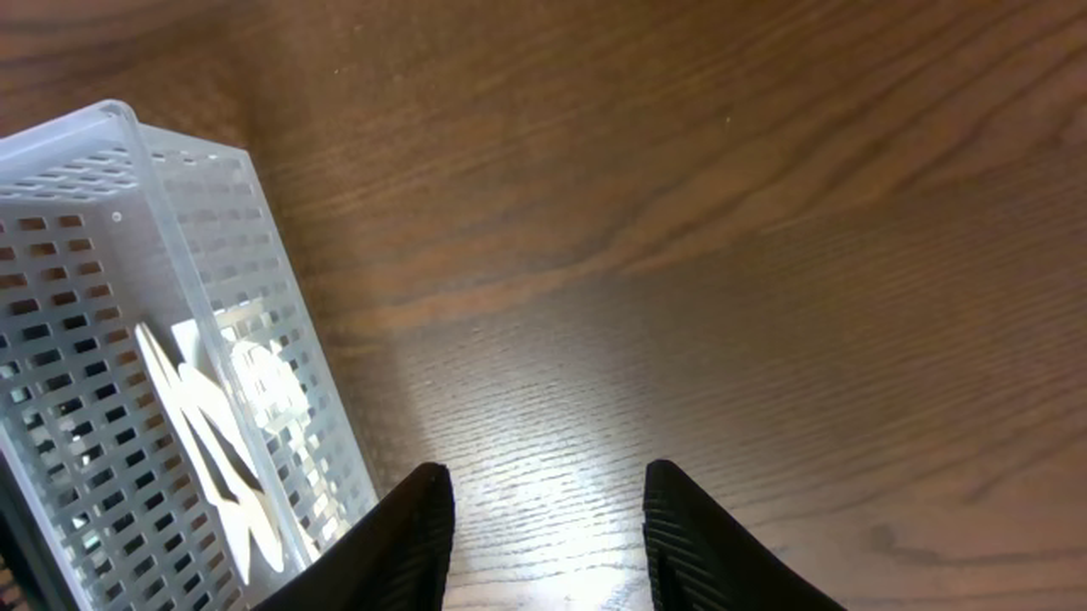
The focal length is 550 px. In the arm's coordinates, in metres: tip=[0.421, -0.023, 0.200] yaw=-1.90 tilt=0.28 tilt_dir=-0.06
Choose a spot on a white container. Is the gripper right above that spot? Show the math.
White container: at (141, 246)
Going straight down, the gripper lands at: (570, 305)
Error right in the image ≈ -0.247 m
Error up in the image ≈ 0.031 m
Image right, in the arm's axes = (cos(yaw), sin(yaw)) = (cos(-1.90), sin(-1.90)) = (-0.323, -0.946)
Image up, in the arm's axes = (-sin(yaw), cos(yaw)) = (0.946, -0.323)
Move = error right × image right + error up × image up = -0.247 × (-0.323, -0.946) + 0.031 × (0.946, -0.323) = (0.109, 0.224) m
Target = tip + move = (0.421, -0.023) + (0.109, 0.224) = (0.530, 0.201) m
Distance to move = √(0.109² + 0.224²) = 0.249 m
Lined up (within 0.02 m)? 0.249 ≥ 0.02, so no
